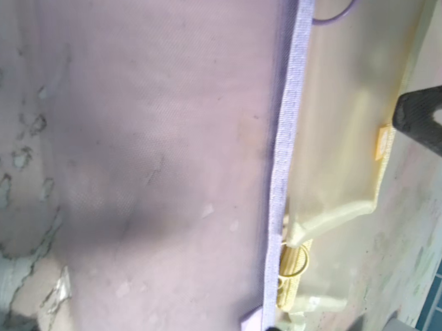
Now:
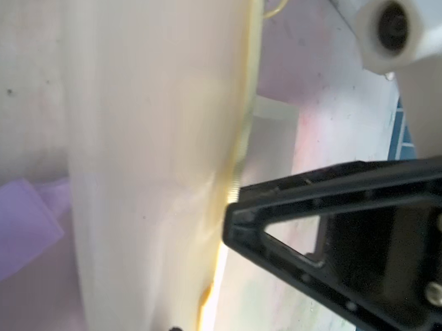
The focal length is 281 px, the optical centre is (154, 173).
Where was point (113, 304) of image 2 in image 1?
[337, 83]
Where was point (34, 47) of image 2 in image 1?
out of view
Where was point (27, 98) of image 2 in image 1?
out of view
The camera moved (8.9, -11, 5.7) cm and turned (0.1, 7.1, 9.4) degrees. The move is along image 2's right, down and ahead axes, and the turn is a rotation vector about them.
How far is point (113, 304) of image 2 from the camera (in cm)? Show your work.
Match in image 1: (337, 83)
Lens distortion: small, but non-square pixels can throw off triangulation
Depth by eye ≈ 11.1 cm
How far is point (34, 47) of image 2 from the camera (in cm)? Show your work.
Match in image 1: out of view, so can't triangulate
Depth by eye ≈ 7.9 cm
